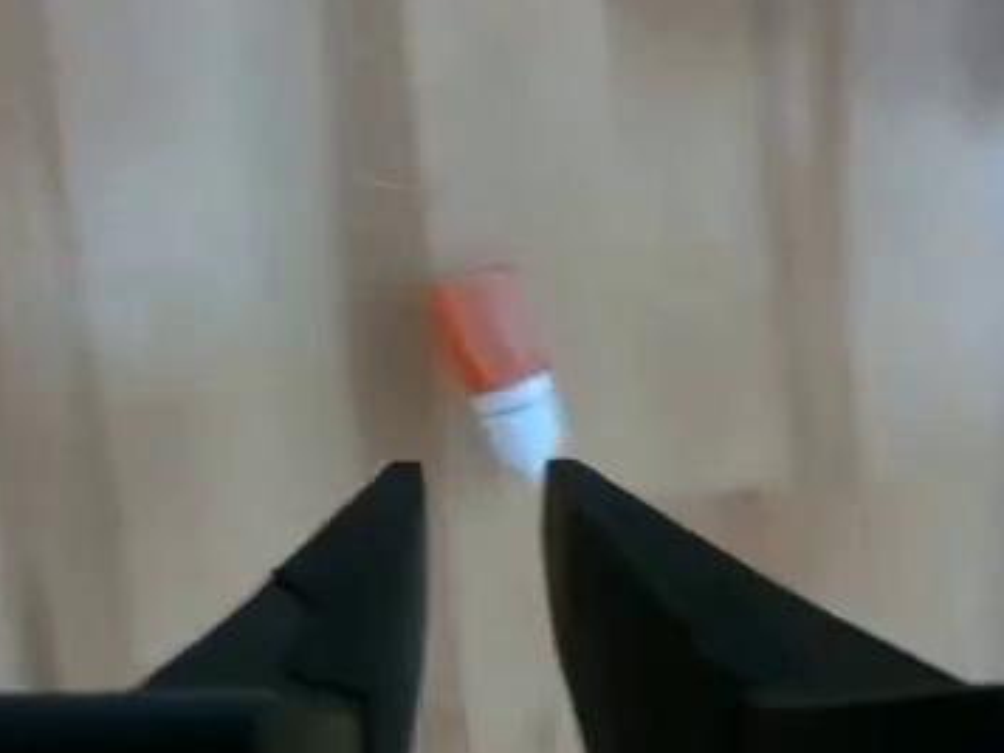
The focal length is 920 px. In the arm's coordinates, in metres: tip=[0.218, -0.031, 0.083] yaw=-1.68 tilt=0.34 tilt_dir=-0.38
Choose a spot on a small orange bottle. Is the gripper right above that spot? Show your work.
Small orange bottle: at (492, 353)
Where the gripper would land: (424, 423)
Error right in the image ~ 0.012 m
Error up in the image ~ 0.016 m
Image right, in the arm's axes = (cos(yaw), sin(yaw)) = (cos(-1.68), sin(-1.68)) = (-0.109, -0.994)
Image up, in the arm's axes = (-sin(yaw), cos(yaw)) = (0.994, -0.109)
Move = error right * image right + error up * image up = 0.012 * (-0.109, -0.994) + 0.016 * (0.994, -0.109) = (0.015, -0.014) m
Target = tip + move = (0.218, -0.031) + (0.015, -0.014) = (0.233, -0.045) m
Length of the move = sqrt(0.015**2 + (-0.014)**2) = 0.021 m
Lined up (within 0.02 m)? 0.021 >= 0.02, so no
